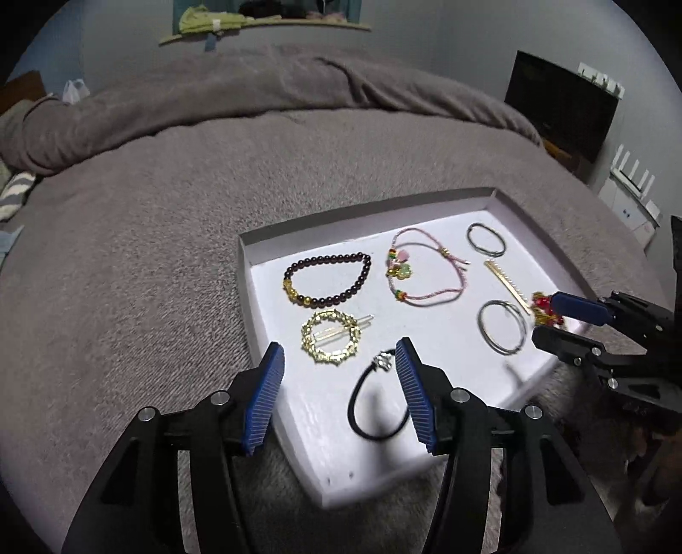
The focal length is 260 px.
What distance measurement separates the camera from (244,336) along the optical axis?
0.561 ft

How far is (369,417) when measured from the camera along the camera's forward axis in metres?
0.14

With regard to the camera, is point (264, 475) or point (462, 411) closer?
point (462, 411)

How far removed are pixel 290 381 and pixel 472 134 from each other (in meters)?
0.66

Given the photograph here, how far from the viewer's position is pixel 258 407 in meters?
0.08

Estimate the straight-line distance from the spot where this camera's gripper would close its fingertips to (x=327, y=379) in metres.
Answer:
0.04

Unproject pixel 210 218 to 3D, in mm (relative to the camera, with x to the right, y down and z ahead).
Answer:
(-136, -66, 245)

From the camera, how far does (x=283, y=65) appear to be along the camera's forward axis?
1.536ft

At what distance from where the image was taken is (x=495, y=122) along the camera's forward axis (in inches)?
24.04

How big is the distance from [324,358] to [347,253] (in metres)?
0.10

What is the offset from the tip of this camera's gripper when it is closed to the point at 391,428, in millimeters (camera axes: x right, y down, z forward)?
(31, 54, 9)

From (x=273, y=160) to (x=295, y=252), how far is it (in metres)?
0.19

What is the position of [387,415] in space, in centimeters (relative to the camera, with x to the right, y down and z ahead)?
(2.9, 8.2, 14.5)

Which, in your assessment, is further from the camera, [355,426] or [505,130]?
[505,130]

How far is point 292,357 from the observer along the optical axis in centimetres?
16.6

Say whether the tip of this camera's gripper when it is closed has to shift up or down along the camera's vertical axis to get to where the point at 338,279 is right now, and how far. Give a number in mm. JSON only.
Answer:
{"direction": "up", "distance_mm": 36}

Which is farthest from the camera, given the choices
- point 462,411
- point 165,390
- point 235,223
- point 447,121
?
point 447,121

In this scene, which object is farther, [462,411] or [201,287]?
[201,287]

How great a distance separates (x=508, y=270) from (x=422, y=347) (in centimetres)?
13.6

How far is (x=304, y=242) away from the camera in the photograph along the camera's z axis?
21.9 centimetres

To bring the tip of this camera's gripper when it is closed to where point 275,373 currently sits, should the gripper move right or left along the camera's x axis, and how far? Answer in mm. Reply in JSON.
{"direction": "left", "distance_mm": 28}

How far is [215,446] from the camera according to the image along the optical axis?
2.20 inches

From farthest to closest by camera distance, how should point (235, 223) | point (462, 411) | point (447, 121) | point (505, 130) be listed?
1. point (505, 130)
2. point (447, 121)
3. point (235, 223)
4. point (462, 411)

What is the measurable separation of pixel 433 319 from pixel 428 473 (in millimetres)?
113

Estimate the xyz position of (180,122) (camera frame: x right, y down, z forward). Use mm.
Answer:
(-349, -348, 414)

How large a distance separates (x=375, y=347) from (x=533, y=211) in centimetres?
34.3

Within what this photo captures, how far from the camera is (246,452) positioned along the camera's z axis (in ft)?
0.21
